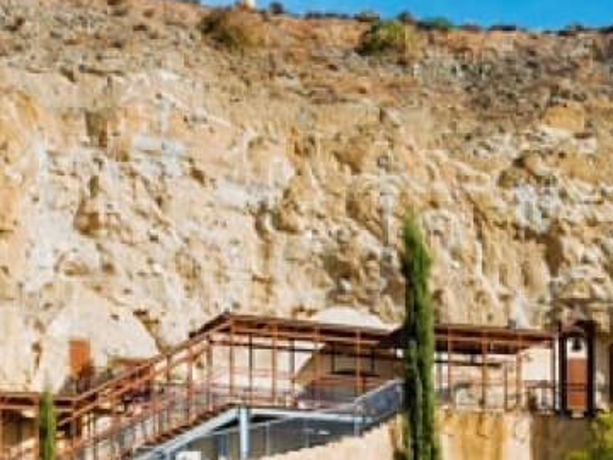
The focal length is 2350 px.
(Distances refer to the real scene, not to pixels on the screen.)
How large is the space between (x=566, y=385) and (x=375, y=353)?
354 cm

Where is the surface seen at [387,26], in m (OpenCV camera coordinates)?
(1.81, -4.63, 54.43)

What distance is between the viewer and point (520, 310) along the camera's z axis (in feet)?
163

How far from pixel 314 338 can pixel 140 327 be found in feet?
14.4

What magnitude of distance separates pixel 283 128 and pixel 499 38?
25.4 feet

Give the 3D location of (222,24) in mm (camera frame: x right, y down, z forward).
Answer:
(-1881, -4552, 52533)

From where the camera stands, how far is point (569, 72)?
54214 mm

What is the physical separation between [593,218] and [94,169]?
10893 mm

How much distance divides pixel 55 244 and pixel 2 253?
1391mm

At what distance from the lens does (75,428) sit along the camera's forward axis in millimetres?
40950

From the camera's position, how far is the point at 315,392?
4309cm

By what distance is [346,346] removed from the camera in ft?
145

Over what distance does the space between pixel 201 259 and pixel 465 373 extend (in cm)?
605

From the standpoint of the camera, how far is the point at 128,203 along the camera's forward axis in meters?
47.4

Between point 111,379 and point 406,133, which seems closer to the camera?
point 111,379

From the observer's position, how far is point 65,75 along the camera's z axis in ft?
160

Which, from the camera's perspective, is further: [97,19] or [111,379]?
[97,19]

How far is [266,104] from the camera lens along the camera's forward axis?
5059cm

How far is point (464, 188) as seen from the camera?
165 ft

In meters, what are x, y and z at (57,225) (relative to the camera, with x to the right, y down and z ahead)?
(-4.93, -0.10, 46.48)
